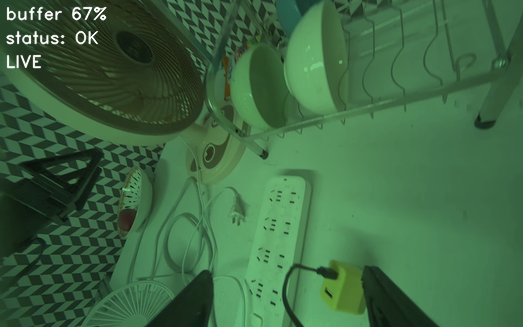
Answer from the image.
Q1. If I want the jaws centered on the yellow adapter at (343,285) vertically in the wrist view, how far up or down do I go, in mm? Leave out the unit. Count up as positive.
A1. -84

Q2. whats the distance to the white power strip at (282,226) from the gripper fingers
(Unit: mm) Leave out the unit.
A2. 169

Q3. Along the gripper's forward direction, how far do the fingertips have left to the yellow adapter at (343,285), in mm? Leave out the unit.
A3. 48

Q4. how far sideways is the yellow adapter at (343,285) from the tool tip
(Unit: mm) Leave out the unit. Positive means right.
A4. 68

